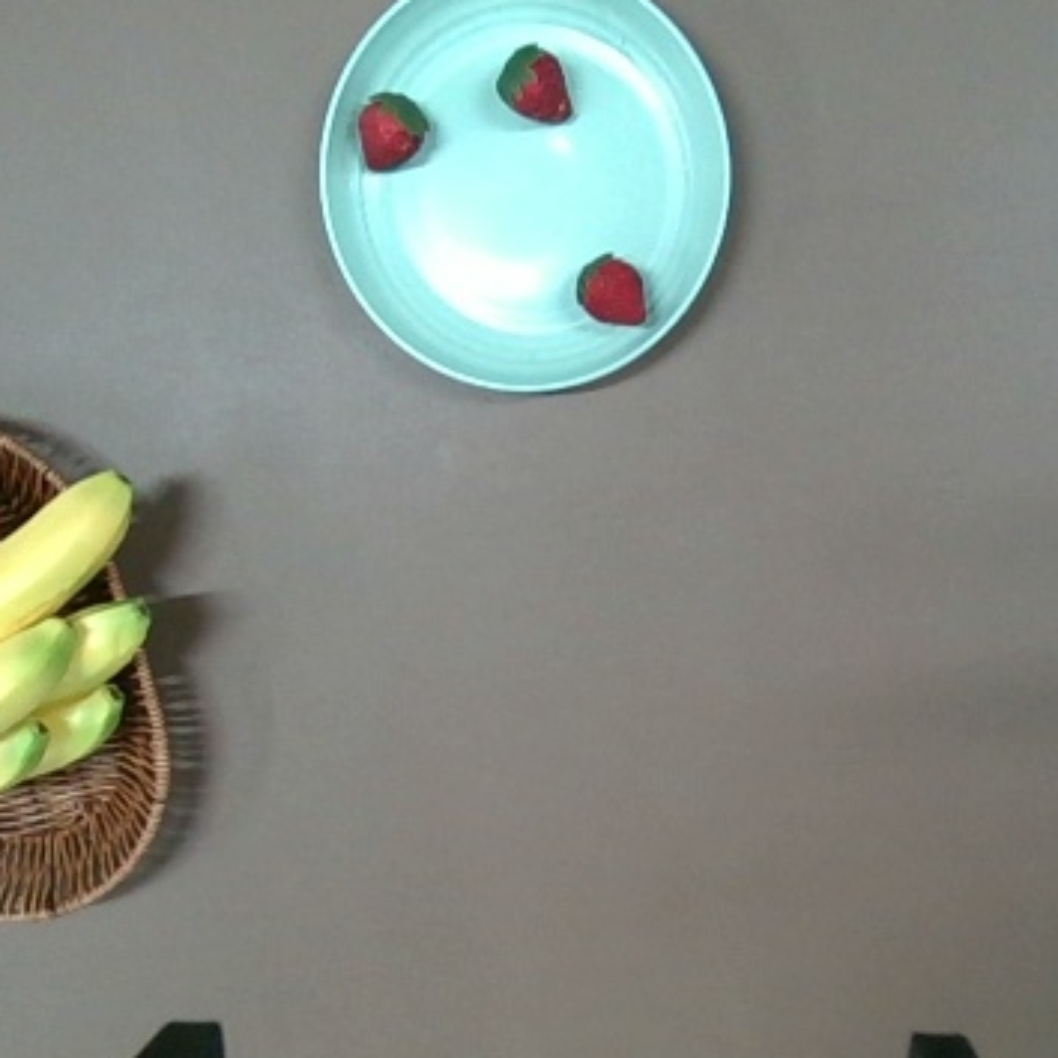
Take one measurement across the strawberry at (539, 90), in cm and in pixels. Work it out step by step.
Physical size ≈ 3.7 cm
Edges: (508, 59), (567, 118)
Apparent size = √((567 - 508)² + (118 - 59)²) = 83 px
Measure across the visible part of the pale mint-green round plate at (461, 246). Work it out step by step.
Physical size ≈ 19.9 cm
Edges: (321, 173), (730, 173)
Apparent size = 730 - 321 = 409 px
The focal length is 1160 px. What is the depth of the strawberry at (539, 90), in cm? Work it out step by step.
Depth = focal length · physical size / apparent size = 1160 · 3.7 / 83 = 51.7 cm
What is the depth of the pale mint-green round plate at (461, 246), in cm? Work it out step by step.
Depth = focal length · physical size / apparent size = 1160 · 19.9 / 409 = 56.4 cm
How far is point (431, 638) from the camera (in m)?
0.628
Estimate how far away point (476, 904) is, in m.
0.660
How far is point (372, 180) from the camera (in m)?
0.572
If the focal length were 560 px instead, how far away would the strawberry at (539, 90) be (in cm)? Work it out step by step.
Depth = focal length · physical size / apparent size = 560 · 3.7 / 83 = 25.0 cm
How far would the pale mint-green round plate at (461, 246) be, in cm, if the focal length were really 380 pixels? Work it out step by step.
Depth = focal length · physical size / apparent size = 380 · 19.9 / 409 = 18.5 cm
